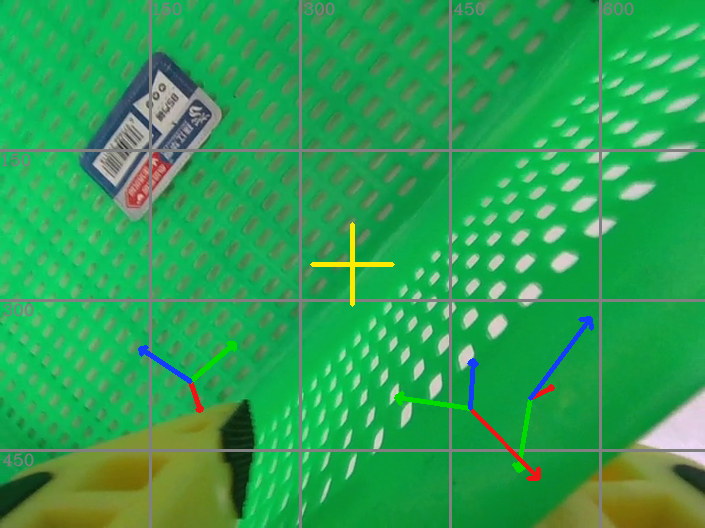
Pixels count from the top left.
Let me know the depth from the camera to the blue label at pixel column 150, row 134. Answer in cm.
16.9 centimeters

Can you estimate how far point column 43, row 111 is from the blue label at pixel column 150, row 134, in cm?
5.2 centimeters

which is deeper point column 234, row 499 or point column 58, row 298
point column 58, row 298

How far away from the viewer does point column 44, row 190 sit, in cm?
18.4 centimeters

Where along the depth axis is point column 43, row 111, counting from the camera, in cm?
17.8 centimeters

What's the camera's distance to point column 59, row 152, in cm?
18.0 centimeters

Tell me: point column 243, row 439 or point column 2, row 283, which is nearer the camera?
point column 243, row 439

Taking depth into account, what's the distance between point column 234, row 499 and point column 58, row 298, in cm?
15.5 centimeters

